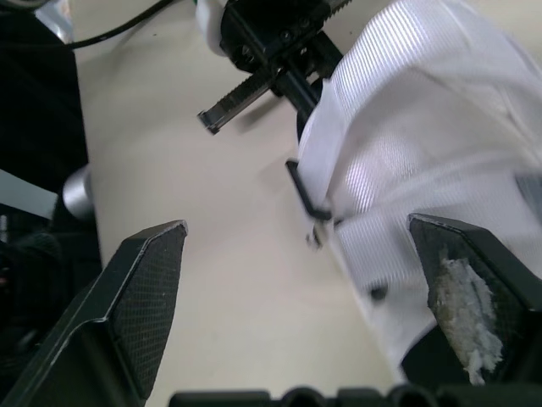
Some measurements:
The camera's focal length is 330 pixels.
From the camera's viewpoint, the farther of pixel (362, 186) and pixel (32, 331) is pixel (32, 331).
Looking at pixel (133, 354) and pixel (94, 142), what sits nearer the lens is pixel (133, 354).
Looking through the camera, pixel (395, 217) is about 10.8 cm away.
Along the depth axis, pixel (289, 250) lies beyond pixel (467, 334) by 10.1 cm.
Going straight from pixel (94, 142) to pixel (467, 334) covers 26.1 cm.
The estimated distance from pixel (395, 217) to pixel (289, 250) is 7.6 cm.
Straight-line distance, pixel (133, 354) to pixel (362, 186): 8.7 cm.
